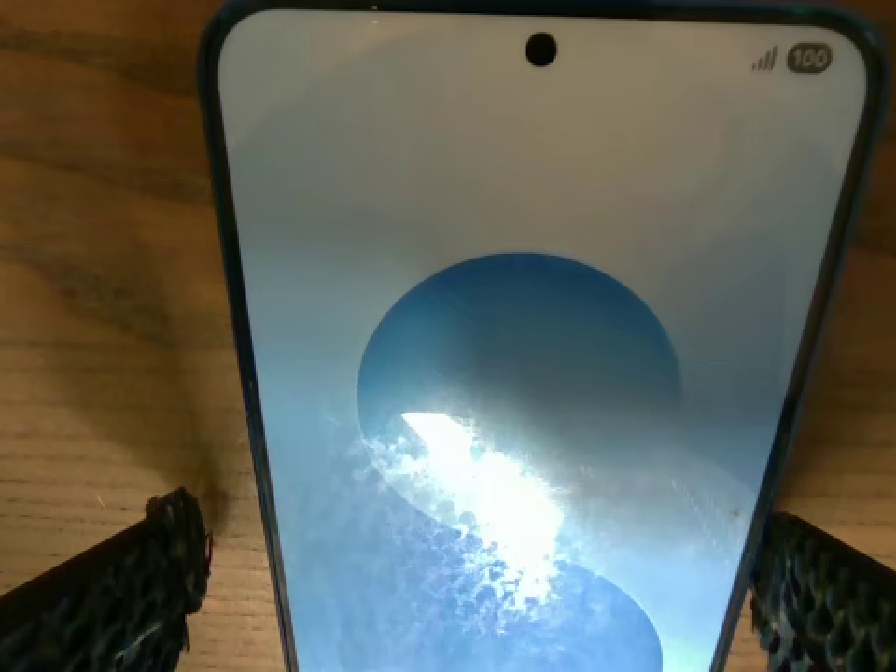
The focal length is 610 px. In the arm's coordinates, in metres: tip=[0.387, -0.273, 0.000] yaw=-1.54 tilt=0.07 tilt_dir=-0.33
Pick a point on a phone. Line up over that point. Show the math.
Phone: at (538, 187)
Spot straight below the gripper: (472, 551)
Offset right in the picture ~ 0.007 m
Offset up in the picture ~ 0.056 m
Picture right, in the arm's axes = (cos(yaw), sin(yaw)) = (cos(-1.54), sin(-1.54)) = (0.031, -1.000)
Picture up, in the arm's axes = (-sin(yaw), cos(yaw)) = (1.000, 0.031)
Move = offset right * picture right + offset up * picture up = 0.007 * (0.031, -1.000) + 0.056 * (1.000, 0.031) = (0.056, -0.005) m
Goal = tip + move = (0.387, -0.273) + (0.056, -0.005) = (0.443, -0.278) m
Length of the move = sqrt(0.056**2 + (-0.005)**2) = 0.056 m
Already lined up (within 0.02 m)? 0.056 >= 0.02, so no
